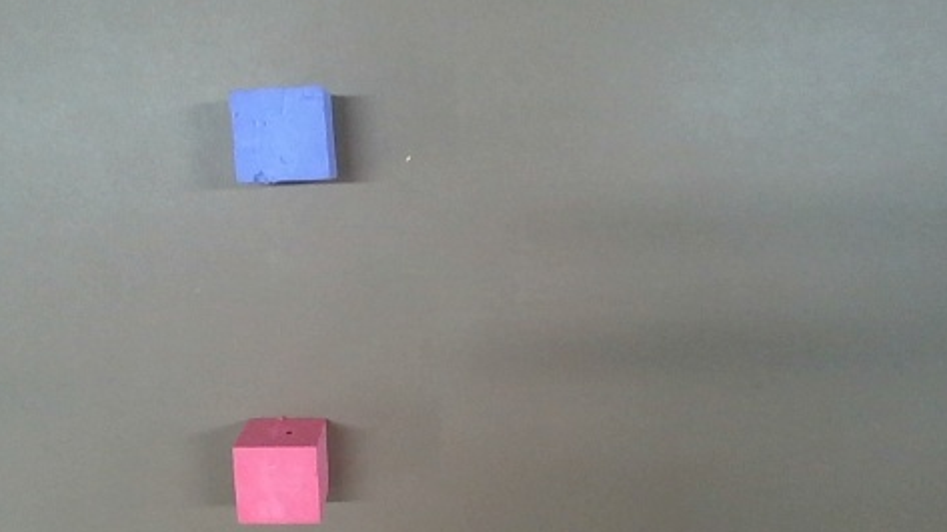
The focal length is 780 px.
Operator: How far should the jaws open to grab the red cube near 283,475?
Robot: 6.8 cm
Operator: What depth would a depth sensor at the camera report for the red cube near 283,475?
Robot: 55.0 cm
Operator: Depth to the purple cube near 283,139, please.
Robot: 50.2 cm
